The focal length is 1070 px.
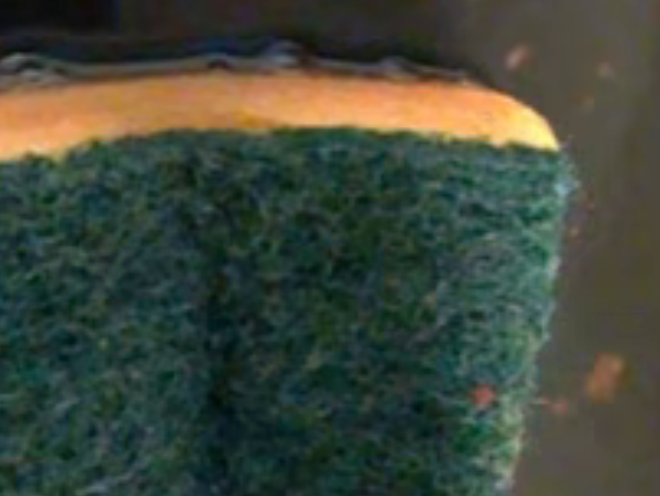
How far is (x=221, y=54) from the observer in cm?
9.8

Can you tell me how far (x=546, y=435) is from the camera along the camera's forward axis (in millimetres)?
116

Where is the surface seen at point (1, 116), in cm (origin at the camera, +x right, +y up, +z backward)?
(-2.3, 0.9, -7.4)

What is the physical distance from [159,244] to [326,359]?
0.048 ft

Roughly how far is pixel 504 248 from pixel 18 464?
0.038 metres

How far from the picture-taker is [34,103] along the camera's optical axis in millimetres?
75

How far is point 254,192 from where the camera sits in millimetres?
75

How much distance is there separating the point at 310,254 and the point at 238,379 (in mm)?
11

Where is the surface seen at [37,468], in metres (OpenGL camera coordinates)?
(-0.021, -0.015, -0.073)

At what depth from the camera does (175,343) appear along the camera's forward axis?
2.97 inches

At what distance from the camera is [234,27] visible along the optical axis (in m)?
0.098

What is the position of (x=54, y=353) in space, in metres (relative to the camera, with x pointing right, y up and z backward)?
(-0.019, -0.007, -0.072)

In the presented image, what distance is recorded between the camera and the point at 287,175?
0.075 m

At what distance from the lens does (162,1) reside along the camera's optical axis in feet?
0.312

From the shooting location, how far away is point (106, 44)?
0.094 meters

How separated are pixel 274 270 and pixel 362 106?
13 mm
